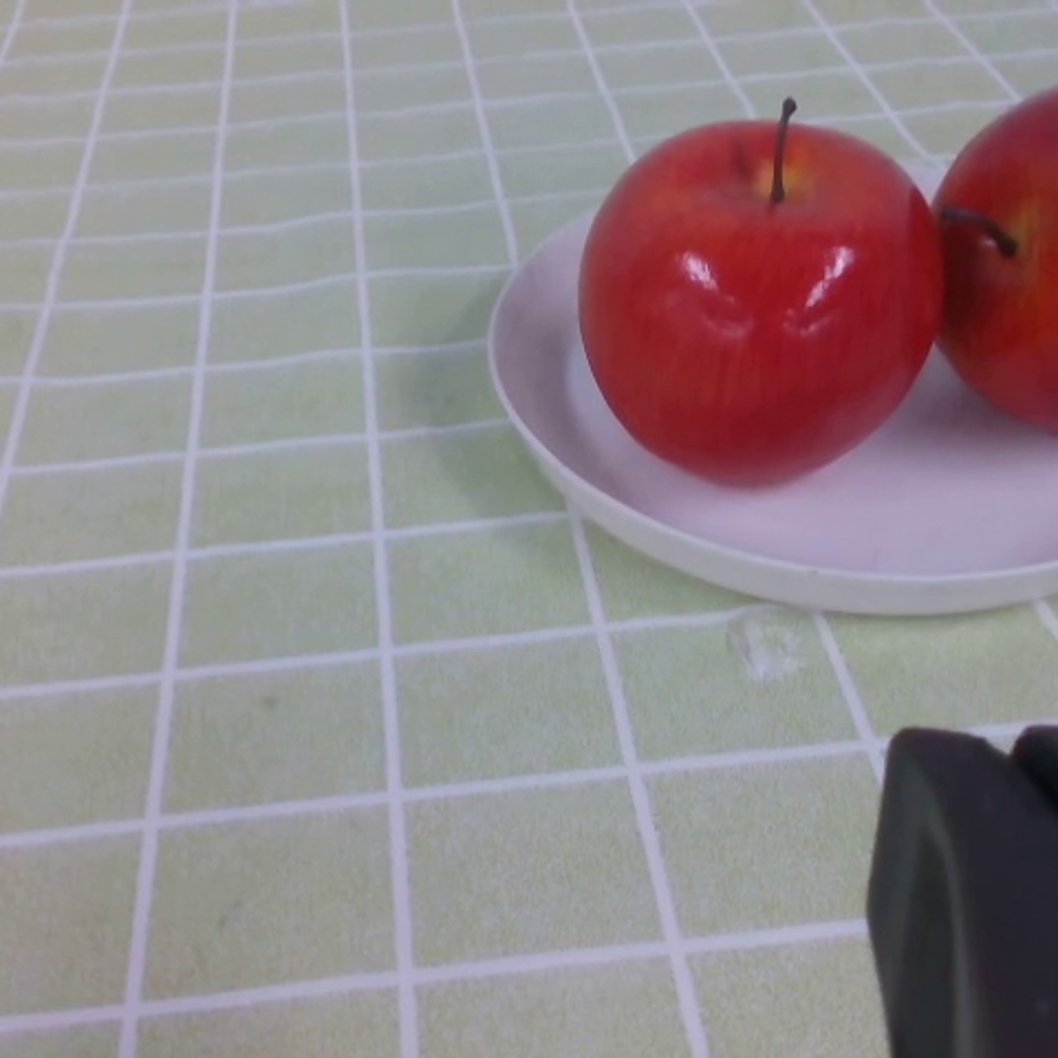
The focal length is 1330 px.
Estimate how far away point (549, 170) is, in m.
0.454
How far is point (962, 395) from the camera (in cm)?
34.2
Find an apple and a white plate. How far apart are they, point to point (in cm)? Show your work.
Apple: pixel (761, 270), depth ≈ 27.6 cm
White plate: pixel (962, 508), depth ≈ 31.2 cm
Offset across the image ≈ 7.3 cm
Depth offset = 31.2 − 27.6 = 3.6 cm
Distance = √(offset across the image² + depth offset²) = √(7.3² + 3.6²) = 8.1 cm
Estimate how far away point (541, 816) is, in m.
0.256
